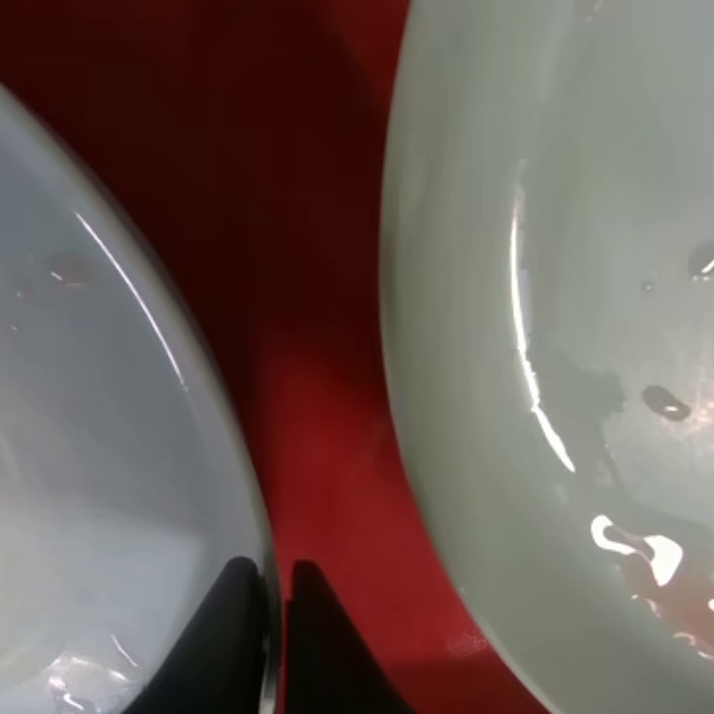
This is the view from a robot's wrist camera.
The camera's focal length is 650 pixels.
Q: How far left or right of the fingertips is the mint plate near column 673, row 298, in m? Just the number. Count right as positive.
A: 0.05
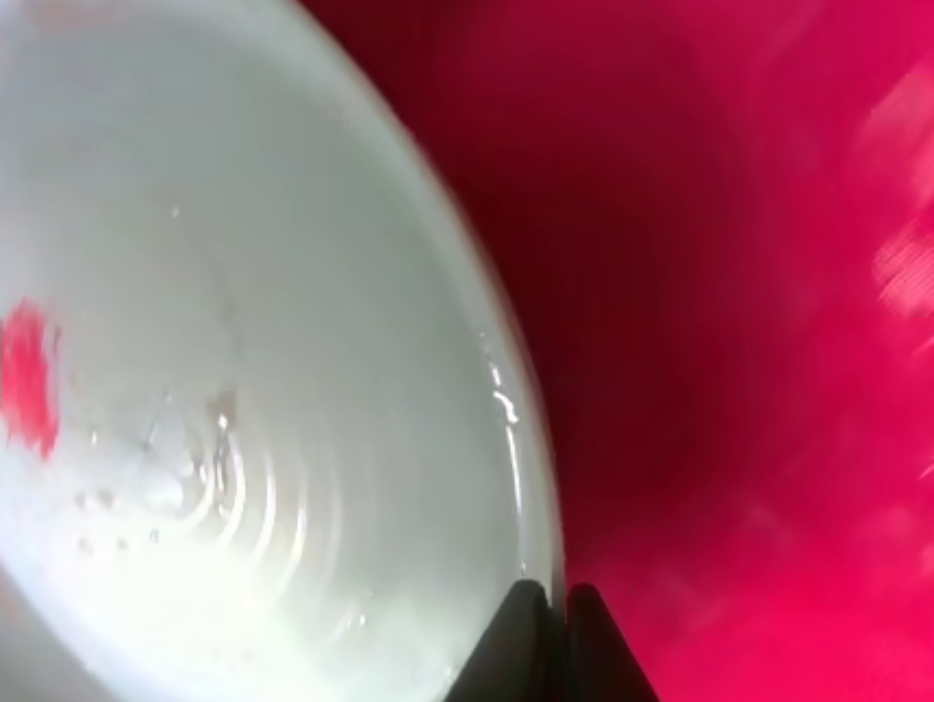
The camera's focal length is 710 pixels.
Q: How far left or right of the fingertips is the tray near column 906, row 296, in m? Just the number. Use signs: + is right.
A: 0.04
